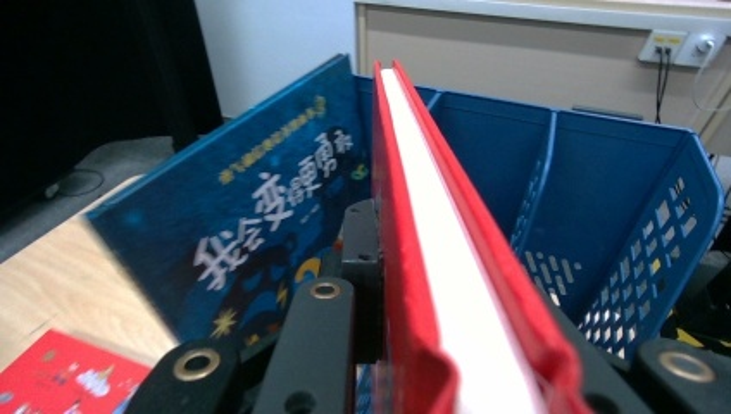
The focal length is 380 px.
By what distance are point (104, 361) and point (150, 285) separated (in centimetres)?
29.5

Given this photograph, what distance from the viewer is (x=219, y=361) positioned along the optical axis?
0.061m

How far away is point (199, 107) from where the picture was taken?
1572mm

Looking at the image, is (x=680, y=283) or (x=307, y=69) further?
(x=307, y=69)

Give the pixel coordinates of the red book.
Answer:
(431,285)

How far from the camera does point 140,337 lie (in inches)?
16.99

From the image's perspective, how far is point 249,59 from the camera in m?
1.668

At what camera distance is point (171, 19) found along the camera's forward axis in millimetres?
1342

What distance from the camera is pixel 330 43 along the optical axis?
1474 millimetres

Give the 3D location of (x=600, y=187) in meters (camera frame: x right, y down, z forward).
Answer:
(0.178, -0.015, 0.280)

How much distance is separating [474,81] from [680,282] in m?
1.286

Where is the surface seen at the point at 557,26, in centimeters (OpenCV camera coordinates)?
(60.1, -56.0, 115.3)

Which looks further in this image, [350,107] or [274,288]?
[350,107]

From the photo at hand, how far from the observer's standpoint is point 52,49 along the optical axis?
4.272ft

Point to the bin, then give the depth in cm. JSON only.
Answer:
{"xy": [621, 214], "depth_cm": 28.7}

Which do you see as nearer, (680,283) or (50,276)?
(680,283)

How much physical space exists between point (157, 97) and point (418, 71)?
1.055m

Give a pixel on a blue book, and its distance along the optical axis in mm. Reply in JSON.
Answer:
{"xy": [250, 240], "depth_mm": 231}

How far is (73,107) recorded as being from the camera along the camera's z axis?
1448 mm

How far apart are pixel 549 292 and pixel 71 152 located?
5.949ft
